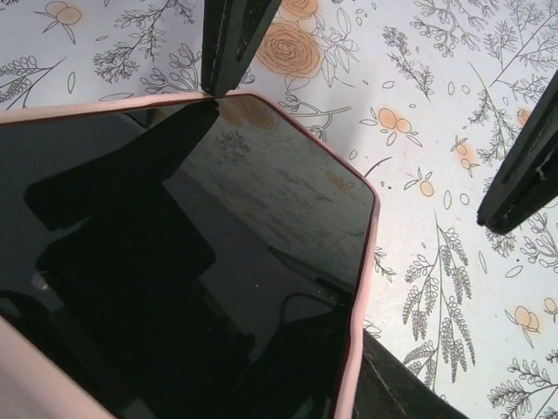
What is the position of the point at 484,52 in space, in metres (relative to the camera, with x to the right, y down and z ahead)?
(0.137, -0.105, 0.257)

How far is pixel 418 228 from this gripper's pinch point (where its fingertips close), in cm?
11.3

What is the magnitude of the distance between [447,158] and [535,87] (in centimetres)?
11.3

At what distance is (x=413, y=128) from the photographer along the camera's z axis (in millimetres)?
206

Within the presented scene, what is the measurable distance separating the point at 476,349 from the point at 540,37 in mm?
249

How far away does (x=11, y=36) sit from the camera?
0.15 meters

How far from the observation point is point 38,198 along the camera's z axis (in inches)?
2.36

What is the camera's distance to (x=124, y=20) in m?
0.17

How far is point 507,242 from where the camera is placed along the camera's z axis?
197mm

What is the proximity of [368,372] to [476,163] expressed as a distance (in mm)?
179

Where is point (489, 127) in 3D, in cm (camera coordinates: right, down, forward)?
(12.4, -4.9, 22.8)

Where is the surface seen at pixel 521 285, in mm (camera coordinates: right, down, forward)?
(118, 37, 189)

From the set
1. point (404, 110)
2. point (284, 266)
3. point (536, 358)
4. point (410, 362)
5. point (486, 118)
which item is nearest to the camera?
point (284, 266)

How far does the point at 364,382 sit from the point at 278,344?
18mm

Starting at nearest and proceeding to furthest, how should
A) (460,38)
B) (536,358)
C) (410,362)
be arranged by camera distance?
(410,362) → (536,358) → (460,38)

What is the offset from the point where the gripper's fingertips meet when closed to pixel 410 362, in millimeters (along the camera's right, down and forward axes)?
(55, 27, 58)

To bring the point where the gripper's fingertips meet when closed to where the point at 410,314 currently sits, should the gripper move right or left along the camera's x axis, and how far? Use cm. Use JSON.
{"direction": "right", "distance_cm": 5.8}

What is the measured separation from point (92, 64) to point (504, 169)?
16.2 centimetres

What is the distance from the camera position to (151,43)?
0.565 ft

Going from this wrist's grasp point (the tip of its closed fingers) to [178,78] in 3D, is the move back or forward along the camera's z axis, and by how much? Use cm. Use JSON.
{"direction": "forward", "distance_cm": 7.5}

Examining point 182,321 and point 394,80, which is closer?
point 182,321

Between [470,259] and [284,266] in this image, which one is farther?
[470,259]

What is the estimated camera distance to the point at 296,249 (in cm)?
9.2

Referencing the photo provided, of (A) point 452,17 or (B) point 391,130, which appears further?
(A) point 452,17

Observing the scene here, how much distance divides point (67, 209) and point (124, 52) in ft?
0.43

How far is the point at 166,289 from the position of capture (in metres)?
0.06

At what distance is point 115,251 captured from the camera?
62mm
